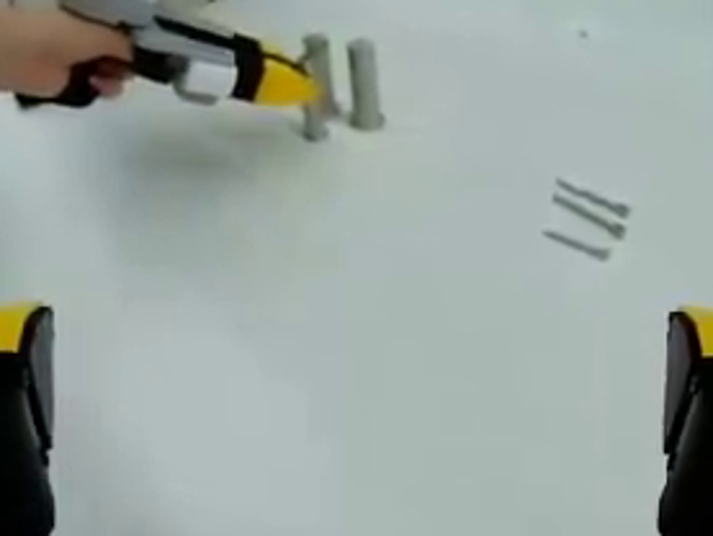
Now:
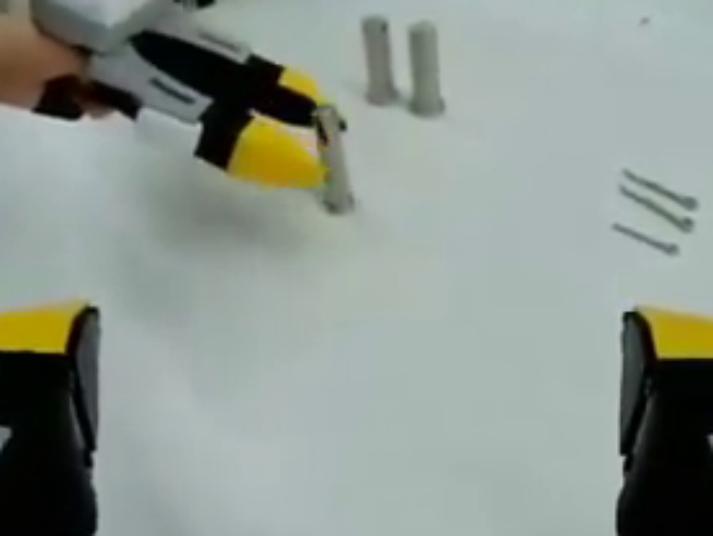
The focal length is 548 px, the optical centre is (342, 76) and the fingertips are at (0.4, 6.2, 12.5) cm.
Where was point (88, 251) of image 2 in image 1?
[49, 257]
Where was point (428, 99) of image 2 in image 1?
[367, 114]
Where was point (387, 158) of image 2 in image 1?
[332, 171]
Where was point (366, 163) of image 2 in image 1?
[314, 175]
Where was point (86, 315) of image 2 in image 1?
[39, 315]
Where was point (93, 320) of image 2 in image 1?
[47, 320]
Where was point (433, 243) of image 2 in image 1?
[375, 251]
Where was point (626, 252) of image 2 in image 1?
[558, 258]
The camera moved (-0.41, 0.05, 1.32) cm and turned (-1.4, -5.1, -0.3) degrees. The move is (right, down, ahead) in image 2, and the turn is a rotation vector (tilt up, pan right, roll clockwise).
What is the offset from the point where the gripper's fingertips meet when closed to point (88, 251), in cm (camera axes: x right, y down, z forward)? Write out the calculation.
In image 1: (49, 257)
Lens distortion: too large to triangulate
Depth ≈ 29.0 cm
Right of the camera ≈ -15.2 cm
Down from the camera ≈ 10.5 cm
Offset = (right, down, depth) - fingertips = (-15.2, 10.5, 29.0) - (0.4, 6.2, 12.5) = (-15.6, 4.3, 16.5) cm
Between the fingers? no
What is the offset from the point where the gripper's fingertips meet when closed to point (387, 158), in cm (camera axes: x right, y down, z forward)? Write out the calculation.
In image 1: (332, 171)
Lens distortion: small
Without the rotation = (332, 171) rotated by (1.4, 5.1, 0.3) degrees = (380, 158)
Disparity in x = 380 - 387 = -7 px, too small to triangulate
Depth ≈ 34.6 cm
Right of the camera = (x - centre x) · depth / focal length = (387 - 342) · 34.6 / 548 = 2.8 cm
Down from the camera = (y - centre y) · depth / focal length = (158 - 76) · 34.6 / 548 = 5.2 cm
Offset = (right, down, depth) - fingertips = (2.8, 5.2, 34.6) - (0.4, 6.2, 12.5) = (2.4, -1.0, 22.1) cm
Between the fingers? no
